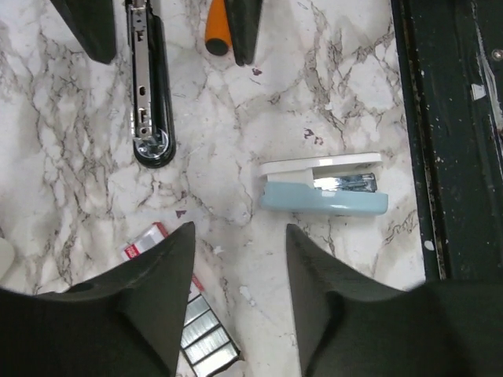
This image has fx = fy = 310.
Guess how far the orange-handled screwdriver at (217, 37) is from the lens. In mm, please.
Maybe 276 mm.
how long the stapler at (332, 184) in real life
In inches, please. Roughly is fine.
That's around 4 in.
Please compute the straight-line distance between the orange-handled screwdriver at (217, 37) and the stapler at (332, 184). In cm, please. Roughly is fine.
About 17 cm.
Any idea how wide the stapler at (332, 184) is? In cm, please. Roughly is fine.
roughly 5 cm
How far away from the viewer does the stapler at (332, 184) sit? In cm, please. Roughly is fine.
About 26 cm.
